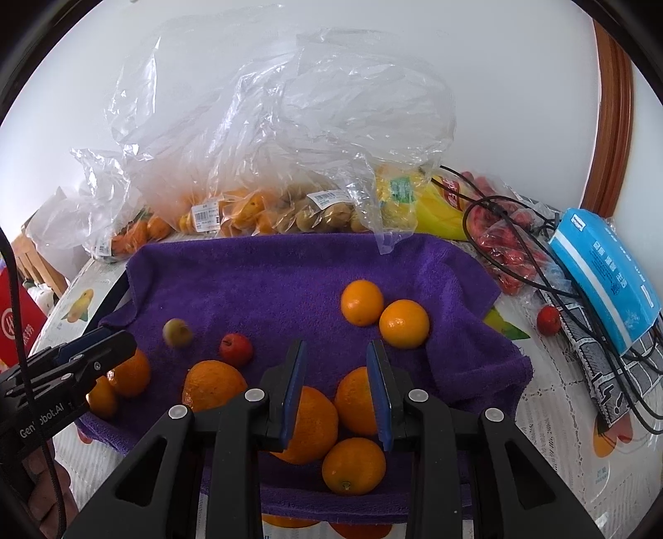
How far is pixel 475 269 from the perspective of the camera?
0.196m

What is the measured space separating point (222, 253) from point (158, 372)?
0.133 m

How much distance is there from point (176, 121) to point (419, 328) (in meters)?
0.266

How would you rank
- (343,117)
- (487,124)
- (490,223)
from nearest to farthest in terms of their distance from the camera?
(343,117), (490,223), (487,124)

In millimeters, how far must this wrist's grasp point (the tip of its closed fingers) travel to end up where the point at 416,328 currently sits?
60

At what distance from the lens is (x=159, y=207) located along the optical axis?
0.836 feet

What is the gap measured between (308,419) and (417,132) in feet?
0.671

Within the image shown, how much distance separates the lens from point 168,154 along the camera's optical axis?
0.614 ft

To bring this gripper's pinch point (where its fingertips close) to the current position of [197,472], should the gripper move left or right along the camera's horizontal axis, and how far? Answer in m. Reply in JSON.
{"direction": "left", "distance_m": 0.044}

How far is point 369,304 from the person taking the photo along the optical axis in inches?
7.19

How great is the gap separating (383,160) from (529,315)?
0.195m

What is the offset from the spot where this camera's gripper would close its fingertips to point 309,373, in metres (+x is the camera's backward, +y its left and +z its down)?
(-0.036, 0.019, 0.026)

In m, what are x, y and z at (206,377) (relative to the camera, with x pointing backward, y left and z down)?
(-0.123, 0.072, 0.053)

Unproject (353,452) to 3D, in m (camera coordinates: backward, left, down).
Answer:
(-0.100, -0.008, 0.079)

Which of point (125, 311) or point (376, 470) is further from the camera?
point (125, 311)

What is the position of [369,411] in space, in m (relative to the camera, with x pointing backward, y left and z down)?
(-0.118, -0.017, 0.066)

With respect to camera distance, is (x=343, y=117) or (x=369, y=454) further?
(x=343, y=117)

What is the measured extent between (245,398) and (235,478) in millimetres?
32

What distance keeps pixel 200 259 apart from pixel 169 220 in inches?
4.80

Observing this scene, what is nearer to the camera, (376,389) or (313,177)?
(376,389)

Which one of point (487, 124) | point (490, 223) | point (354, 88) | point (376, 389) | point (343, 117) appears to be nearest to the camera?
point (376, 389)

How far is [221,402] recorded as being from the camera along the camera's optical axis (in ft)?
0.385

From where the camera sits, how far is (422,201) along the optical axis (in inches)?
10.25

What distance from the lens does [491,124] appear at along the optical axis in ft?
0.908

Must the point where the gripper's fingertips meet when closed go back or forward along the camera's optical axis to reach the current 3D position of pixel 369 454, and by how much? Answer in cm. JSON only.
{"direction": "back", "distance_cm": 3.0}

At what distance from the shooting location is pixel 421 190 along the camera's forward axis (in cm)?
24.5

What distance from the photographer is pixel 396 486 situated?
0.347 ft
